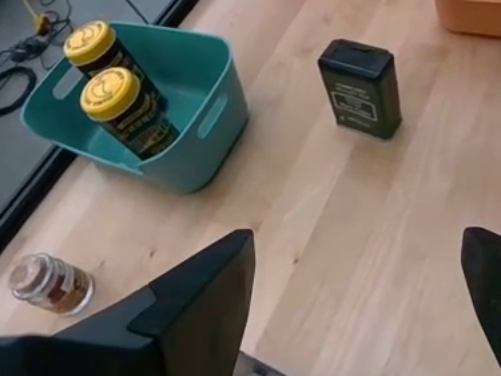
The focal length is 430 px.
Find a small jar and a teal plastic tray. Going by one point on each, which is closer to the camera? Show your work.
Small jar: pixel (48, 283), depth ≈ 34.9 cm
Teal plastic tray: pixel (185, 59), depth ≈ 45.0 cm
Comparison: 34.9 < 45.0
Closer to the camera: small jar
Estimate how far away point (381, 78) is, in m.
0.330
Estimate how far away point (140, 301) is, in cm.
6.7
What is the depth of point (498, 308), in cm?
8.7
